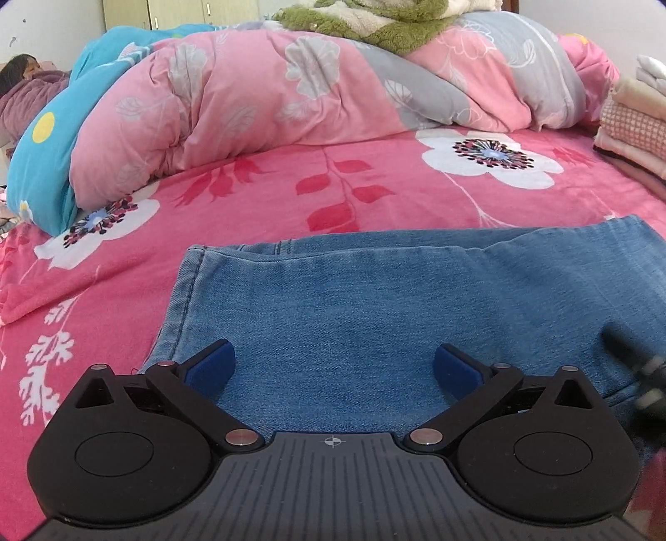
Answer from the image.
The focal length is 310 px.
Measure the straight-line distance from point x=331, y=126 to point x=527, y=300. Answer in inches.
14.9 in
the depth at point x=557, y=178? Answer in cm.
35.2 cm
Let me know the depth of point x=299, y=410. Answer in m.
0.128 m
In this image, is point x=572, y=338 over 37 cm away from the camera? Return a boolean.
False
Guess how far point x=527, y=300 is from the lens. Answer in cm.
17.2 cm
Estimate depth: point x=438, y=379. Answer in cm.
13.6 cm
